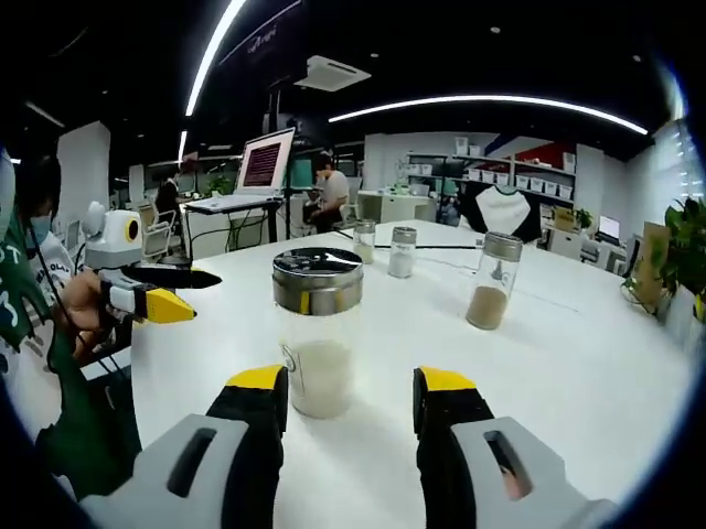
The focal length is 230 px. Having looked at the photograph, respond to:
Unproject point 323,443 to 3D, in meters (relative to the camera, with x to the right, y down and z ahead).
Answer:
(-0.020, 0.128, 0.128)

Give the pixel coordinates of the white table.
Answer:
(574, 364)

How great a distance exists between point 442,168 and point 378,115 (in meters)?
2.86

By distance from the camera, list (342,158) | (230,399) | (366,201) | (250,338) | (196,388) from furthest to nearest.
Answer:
(342,158)
(366,201)
(250,338)
(196,388)
(230,399)

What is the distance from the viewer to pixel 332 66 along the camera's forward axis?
205.0 centimetres

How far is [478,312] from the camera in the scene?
0.27 meters

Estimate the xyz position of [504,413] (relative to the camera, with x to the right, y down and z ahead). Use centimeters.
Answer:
(13.4, 13.1, 13.7)

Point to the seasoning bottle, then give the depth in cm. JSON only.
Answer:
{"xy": [318, 331], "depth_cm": 12.1}

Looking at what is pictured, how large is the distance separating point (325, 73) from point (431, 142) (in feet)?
11.13

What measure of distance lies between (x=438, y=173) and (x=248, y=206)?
3.59 m

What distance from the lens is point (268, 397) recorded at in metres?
0.07

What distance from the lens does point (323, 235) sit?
2.411 ft

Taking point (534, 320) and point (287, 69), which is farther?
point (287, 69)

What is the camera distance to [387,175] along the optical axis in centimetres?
569.9

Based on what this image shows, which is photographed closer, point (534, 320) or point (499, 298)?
point (499, 298)

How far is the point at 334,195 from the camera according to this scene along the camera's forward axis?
2.32 meters

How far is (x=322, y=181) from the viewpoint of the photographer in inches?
91.35

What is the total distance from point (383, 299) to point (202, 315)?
266 mm

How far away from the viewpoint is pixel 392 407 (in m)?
0.16
